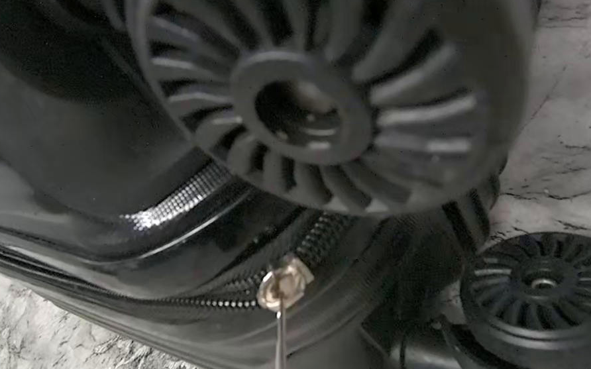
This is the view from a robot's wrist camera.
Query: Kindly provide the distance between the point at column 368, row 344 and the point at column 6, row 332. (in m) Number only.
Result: 0.470
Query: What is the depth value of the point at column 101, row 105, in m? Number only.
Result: 0.085
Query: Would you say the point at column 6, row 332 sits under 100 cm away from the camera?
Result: Yep
